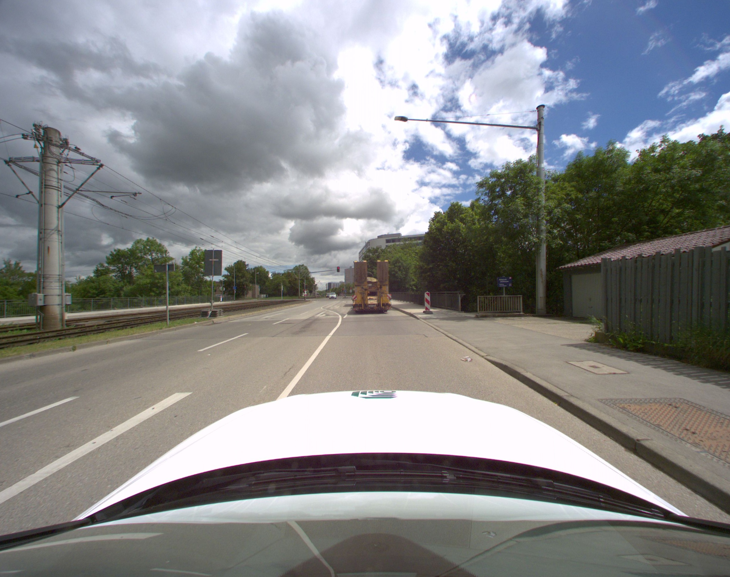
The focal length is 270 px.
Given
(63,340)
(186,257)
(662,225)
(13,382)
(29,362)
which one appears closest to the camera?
(13,382)

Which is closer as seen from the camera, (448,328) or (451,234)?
(448,328)

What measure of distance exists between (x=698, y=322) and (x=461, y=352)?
4.02m

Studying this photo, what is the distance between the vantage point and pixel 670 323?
16.6 ft

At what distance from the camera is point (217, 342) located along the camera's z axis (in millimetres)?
8587

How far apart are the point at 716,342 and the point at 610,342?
76.9 inches

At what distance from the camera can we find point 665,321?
5.20m

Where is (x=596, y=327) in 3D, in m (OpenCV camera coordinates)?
(5.84, 1.03, 7.06)

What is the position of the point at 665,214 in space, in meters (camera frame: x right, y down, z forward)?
(16.38, -3.98, 15.16)

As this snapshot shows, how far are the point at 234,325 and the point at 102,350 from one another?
5648 mm

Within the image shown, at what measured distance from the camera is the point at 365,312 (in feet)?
65.0

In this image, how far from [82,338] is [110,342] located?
83.2 inches

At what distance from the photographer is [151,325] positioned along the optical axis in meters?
13.1

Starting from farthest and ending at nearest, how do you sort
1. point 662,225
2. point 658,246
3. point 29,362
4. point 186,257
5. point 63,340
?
point 186,257
point 662,225
point 658,246
point 63,340
point 29,362

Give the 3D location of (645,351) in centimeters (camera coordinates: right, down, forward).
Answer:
(556, 129, 552)

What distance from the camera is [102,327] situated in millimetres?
12225

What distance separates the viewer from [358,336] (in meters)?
9.24

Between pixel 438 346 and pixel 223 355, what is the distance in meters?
5.46

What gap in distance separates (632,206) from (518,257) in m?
8.67

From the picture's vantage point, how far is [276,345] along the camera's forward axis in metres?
8.01

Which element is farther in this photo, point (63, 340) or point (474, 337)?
point (63, 340)

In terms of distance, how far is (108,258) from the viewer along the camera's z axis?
4781 cm
